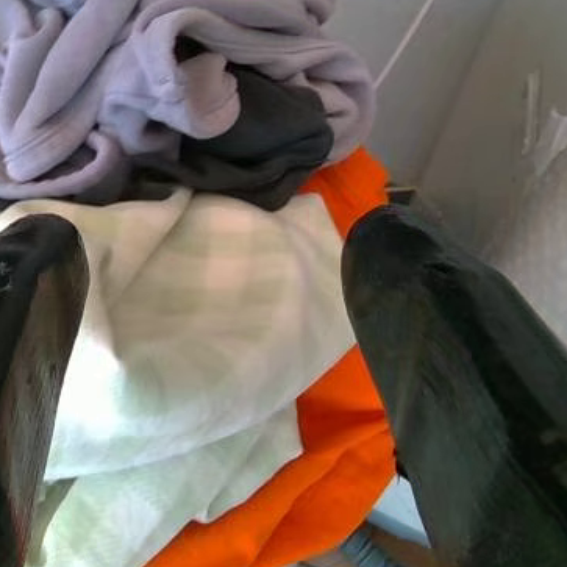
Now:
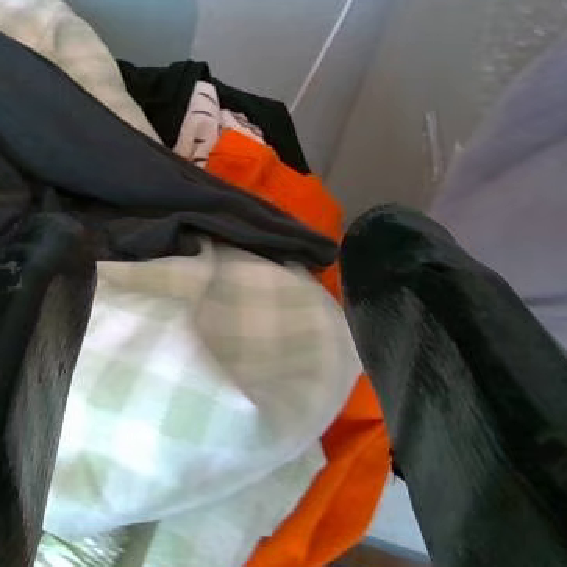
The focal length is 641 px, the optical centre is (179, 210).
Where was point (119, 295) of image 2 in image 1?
hidden
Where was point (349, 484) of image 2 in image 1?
[333, 479]
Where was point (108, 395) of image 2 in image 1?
out of view
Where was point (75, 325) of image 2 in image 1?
on the gripper
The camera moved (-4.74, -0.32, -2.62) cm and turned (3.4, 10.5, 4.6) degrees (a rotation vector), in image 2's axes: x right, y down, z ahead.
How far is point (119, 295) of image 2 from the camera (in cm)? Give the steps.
In image 1: hidden, so can't triangulate
Depth ≈ 18.2 cm
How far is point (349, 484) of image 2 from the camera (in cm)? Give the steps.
In image 1: (333, 479)
Lens distortion: small
With the camera's turn undone = (333, 479) rotated by (-3.4, -10.5, -4.6) degrees = (237, 507)
Parallax in x = 237 - 349 = -112 px
Pixels from centre = 237 - 179 = 58 px
Depth = (focal length * move right - pixels from centre * move ahead) / parallax = (641 * (-4.74) - 58 * (-2.62)) / (-112) = (-3038.34 - (-151.96)) / (-112) = -2886.38 / (-112) = 25.8 cm
